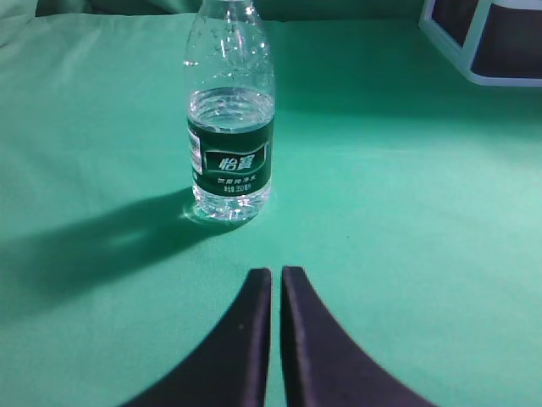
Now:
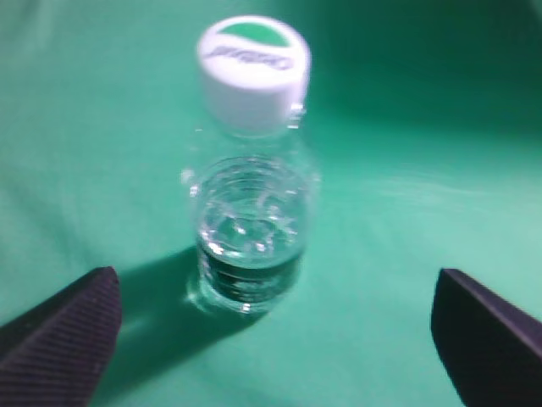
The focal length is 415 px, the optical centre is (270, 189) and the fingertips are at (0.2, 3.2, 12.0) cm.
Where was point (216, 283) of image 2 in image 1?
[205, 175]
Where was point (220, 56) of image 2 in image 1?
out of view
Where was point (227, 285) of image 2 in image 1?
[214, 170]
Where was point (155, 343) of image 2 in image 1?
[157, 241]
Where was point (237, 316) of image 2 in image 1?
[224, 225]
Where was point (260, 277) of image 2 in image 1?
[238, 151]
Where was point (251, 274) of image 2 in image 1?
[231, 145]
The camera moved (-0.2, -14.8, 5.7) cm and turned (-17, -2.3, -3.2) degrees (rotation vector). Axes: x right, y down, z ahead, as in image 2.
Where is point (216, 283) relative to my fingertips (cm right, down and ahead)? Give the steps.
Same point in image 1: (205, 175)
Lens distortion: small
Corrected for the turn = (205, 175) rotated by (17, 2.3, 3.2) degrees = (223, 44)
Parallax in y = 44 - 283 = -239 px
Pixels from centre = 44 - 189 = -145 px
Depth = (focal length · move down - pixels from centre · move ahead) / parallax = (415 · (-14.8) - (-145) · 5.7) / (-239) = (-6142 - (-826.5)) / (-239) = -5315.5 / (-239) = 22.2 cm
Right of the camera = (x - centre x) · depth / focal length = (216 - 270) · 22.2 / 415 = -2.9 cm
Down from the camera = (y - centre y) · depth / focal length = (283 - 189) · 22.2 / 415 = 5.0 cm
Offset = (right, down, depth) - fingertips = (-2.9, 5.0, 22.2) - (0.2, 3.2, 12.0) = (-3.1, 1.8, 10.2) cm
Is that point where the fingertips would close? no
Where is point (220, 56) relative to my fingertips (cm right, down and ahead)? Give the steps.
Same point in image 1: out of view, so can't triangulate
Depth ≈ 11.8 cm
Right of the camera = (x - centre x) · depth / focal length = (220 - 270) · 11.8 / 415 = -1.4 cm
Down from the camera = (y - centre y) · depth / focal length = (56 - 189) · 11.8 / 415 = -3.8 cm
Offset = (right, down, depth) - fingertips = (-1.4, -3.8, 11.8) - (0.2, 3.2, 12.0) = (-1.6, -7.0, -0.2) cm
Is that point where the fingertips would close? no
